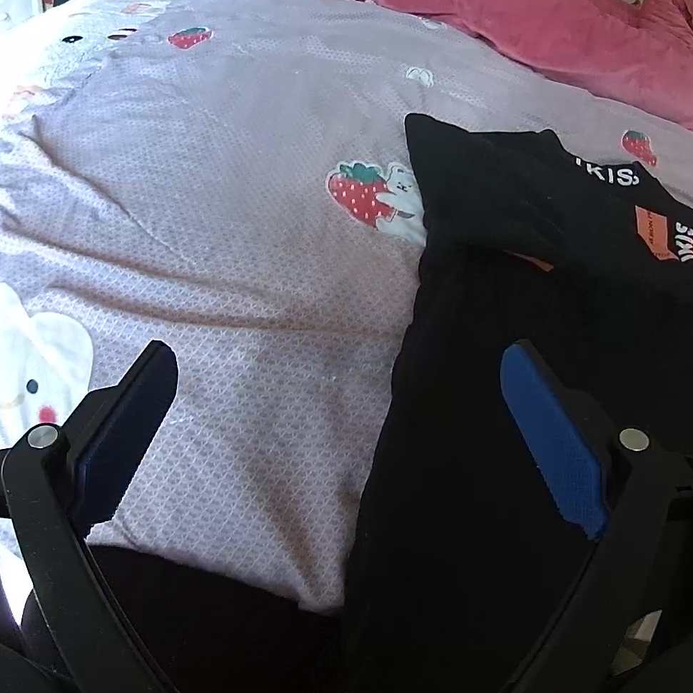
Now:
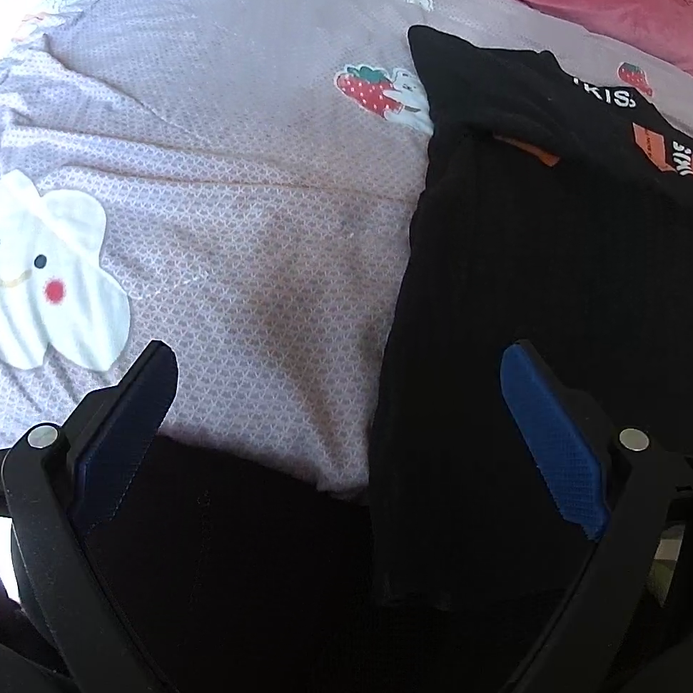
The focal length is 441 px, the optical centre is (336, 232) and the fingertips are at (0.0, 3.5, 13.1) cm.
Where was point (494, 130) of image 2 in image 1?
[489, 243]
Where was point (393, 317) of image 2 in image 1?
[372, 461]
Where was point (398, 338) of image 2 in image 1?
[381, 466]
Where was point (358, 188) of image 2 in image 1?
[344, 320]
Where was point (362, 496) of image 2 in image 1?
[339, 612]
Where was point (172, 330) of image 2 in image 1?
[160, 467]
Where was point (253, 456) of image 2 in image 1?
[238, 578]
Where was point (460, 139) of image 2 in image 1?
[452, 259]
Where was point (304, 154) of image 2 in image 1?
[290, 281]
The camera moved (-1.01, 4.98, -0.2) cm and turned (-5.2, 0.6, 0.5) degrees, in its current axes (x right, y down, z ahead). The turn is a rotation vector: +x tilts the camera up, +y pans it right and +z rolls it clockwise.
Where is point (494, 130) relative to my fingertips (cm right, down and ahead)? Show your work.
Same point in image 1: (489, 243)
Lens distortion: too large to triangulate
Depth by eye ≈ 27.5 cm
Right of the camera ≈ 10.6 cm
Down from the camera ≈ -6.7 cm
From the fingertips = (right, down, depth) − fingertips = (10.6, -6.7, 27.5) − (0.0, 3.5, 13.1) = (10.6, -10.2, 14.4) cm
Between the fingers? no
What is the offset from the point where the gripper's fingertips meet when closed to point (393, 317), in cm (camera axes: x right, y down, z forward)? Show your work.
Same point in image 1: (372, 461)
Lens distortion: too large to triangulate
Depth by eye ≈ 18.1 cm
Right of the camera = (x − centre x) × depth / focal length = (393 − 336) × 18.1 / 441 = 2.3 cm
Down from the camera = (y − centre y) × depth / focal length = (317 − 232) × 18.1 / 441 = 3.5 cm
From the fingertips = (right, down, depth) − fingertips = (2.3, 3.5, 18.1) − (0.0, 3.5, 13.1) = (2.3, 0.0, 5.0) cm
Between the fingers? no
